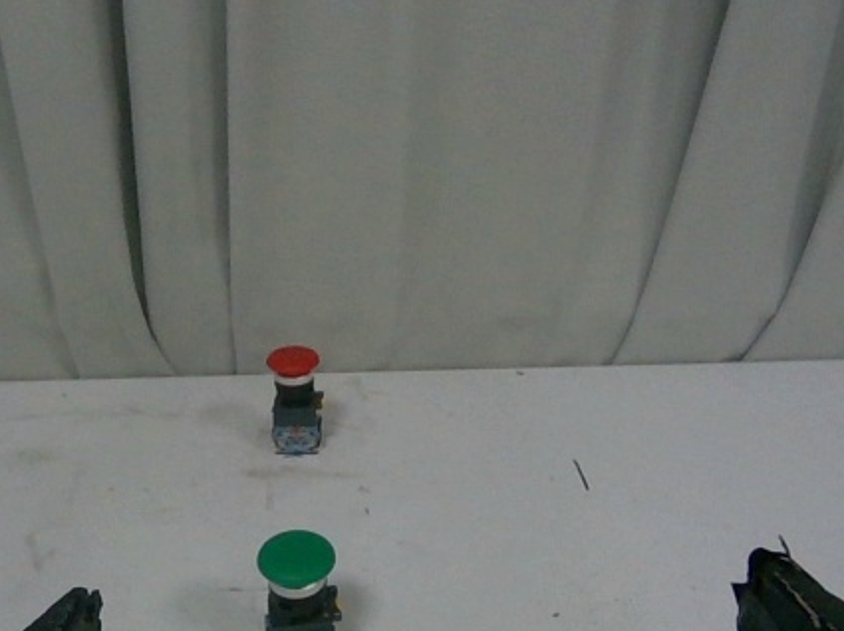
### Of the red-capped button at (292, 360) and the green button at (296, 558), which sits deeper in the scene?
red-capped button

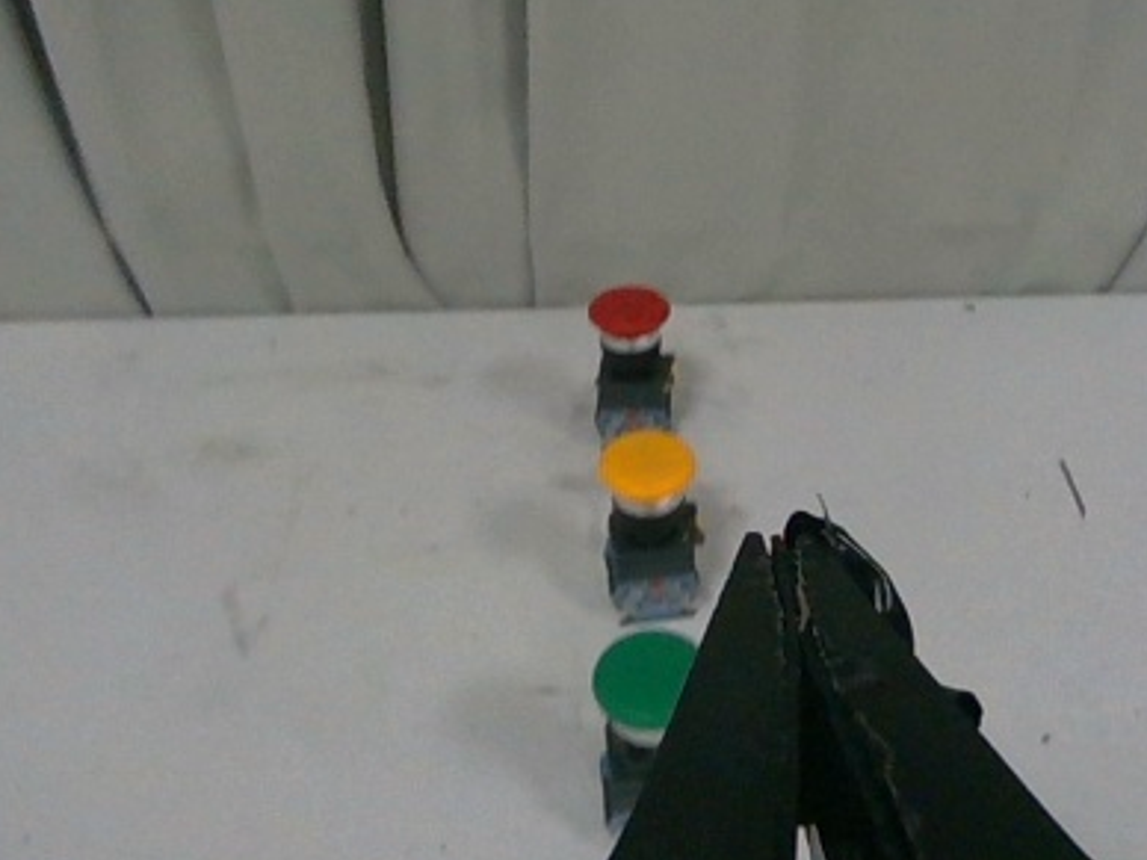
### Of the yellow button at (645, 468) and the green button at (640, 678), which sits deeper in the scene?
yellow button

